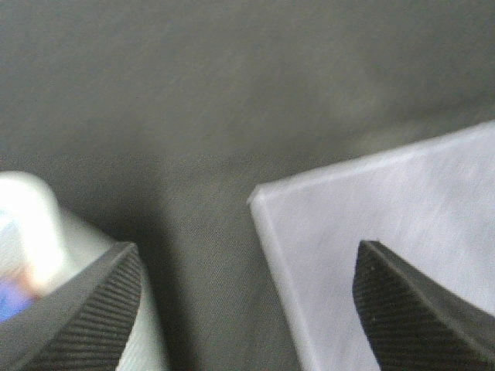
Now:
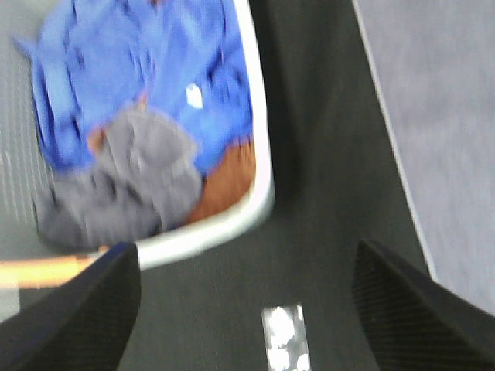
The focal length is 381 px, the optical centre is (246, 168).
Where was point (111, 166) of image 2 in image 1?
out of view
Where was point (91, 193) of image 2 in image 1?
out of view
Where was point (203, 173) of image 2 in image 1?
out of view
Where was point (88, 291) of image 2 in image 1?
on the gripper
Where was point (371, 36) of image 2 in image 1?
[309, 333]
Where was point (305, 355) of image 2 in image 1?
out of view
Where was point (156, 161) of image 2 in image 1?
out of view
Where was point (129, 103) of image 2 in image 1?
out of view
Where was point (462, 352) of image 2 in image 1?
on the gripper
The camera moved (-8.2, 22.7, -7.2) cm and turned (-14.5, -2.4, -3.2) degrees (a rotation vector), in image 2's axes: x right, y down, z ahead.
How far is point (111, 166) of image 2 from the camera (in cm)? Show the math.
Same point in image 1: out of view, so can't triangulate
Depth by eye ≈ 41.8 cm
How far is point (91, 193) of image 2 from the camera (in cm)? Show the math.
Same point in image 1: out of view, so can't triangulate
Depth by eye ≈ 41.2 cm
